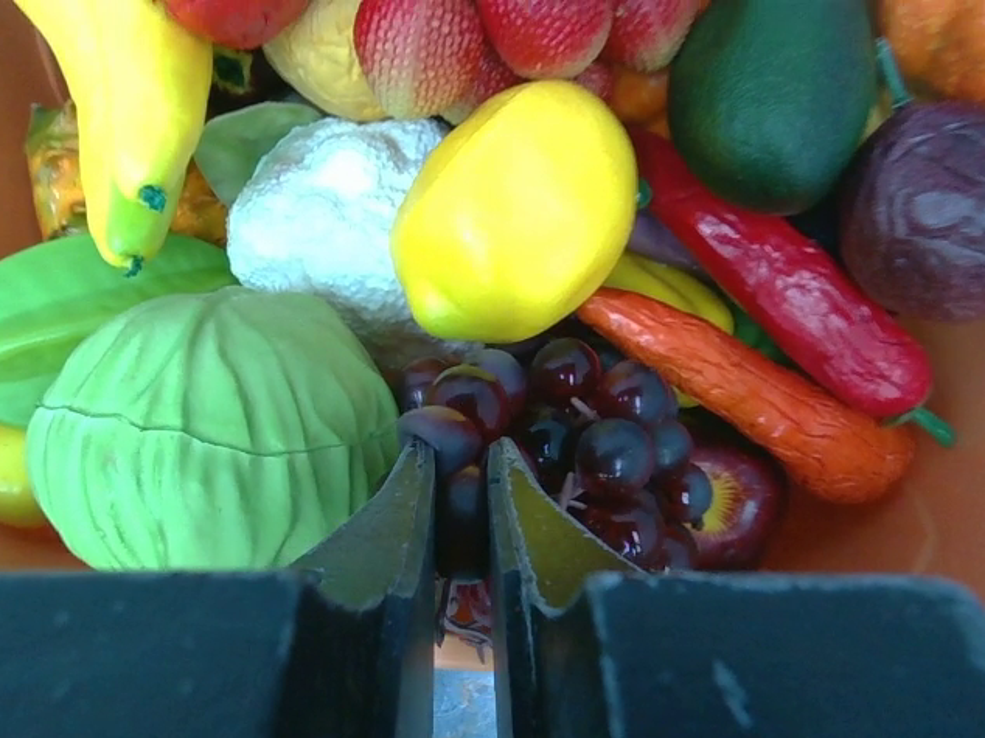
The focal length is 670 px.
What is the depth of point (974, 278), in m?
0.181
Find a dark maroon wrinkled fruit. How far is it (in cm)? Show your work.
Location: (957, 205)
Edges: (958, 103), (958, 320)
Size in pixels = 320 - 103 = 217 px
True size ≈ 6.0 cm
Depth = focal length · true size / size in pixels = 670 · 6.0 / 217 = 18.5 cm
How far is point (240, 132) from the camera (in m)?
0.222
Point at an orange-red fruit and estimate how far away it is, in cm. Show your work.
Location: (418, 38)
Edges: (359, 59), (480, 59)
Size in pixels = 480 - 359 = 121 px
True size ≈ 3.3 cm
Depth = focal length · true size / size in pixels = 670 · 3.3 / 121 = 18.3 cm
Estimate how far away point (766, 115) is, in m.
0.181
